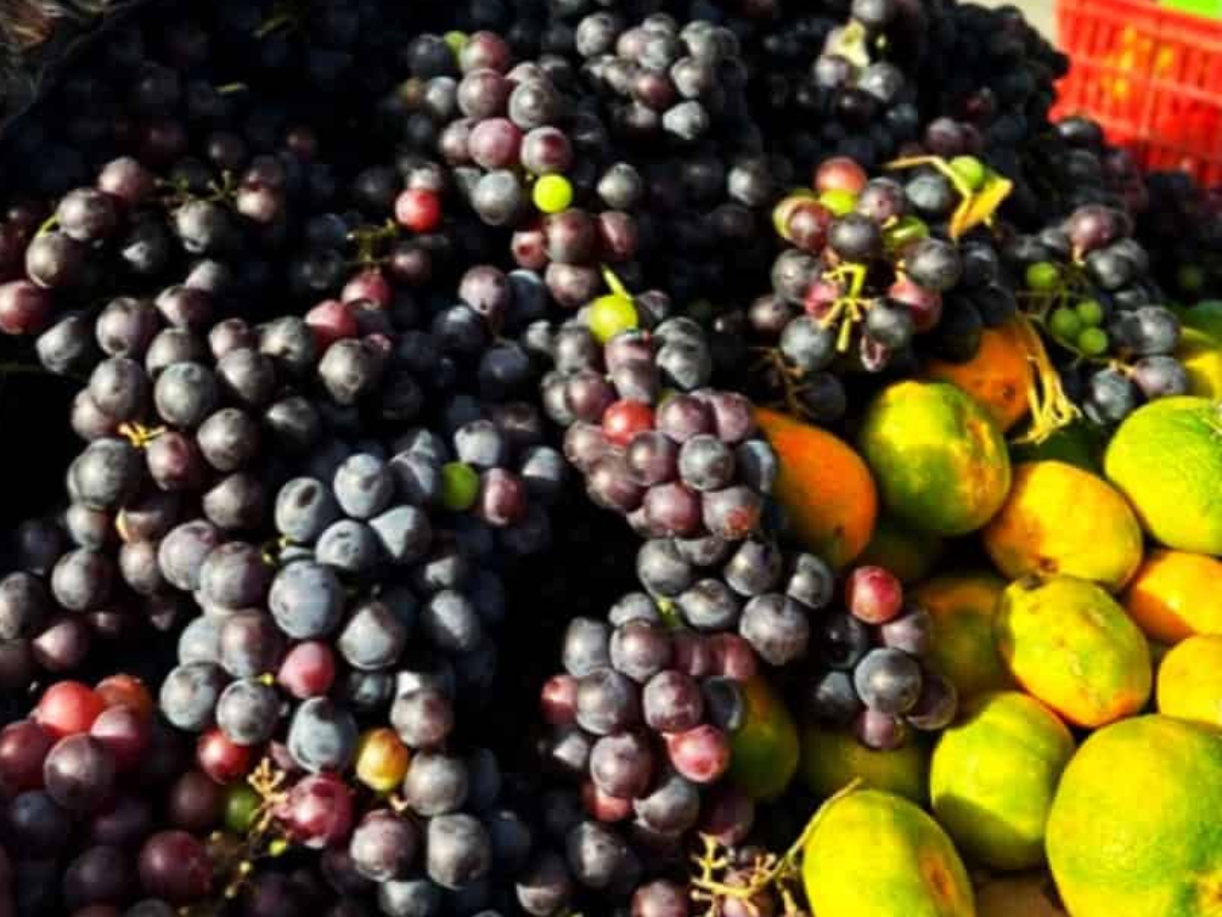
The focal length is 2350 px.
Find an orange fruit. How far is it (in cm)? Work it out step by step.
Position in the image: (819, 488)
Edge pixels: (774, 409), (854, 558)
Span in the image = √((854 − 774)² + (558 − 409)²) = 169 px
True span ≈ 5.9 cm
Depth = focal length × true span / span in the image = 2350 × 5.9 / 169 = 82.0 cm
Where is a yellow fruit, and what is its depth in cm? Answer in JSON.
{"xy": [891, 894], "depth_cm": 74.5}
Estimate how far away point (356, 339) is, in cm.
77.4
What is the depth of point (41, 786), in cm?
71.3
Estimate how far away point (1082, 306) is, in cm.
93.1
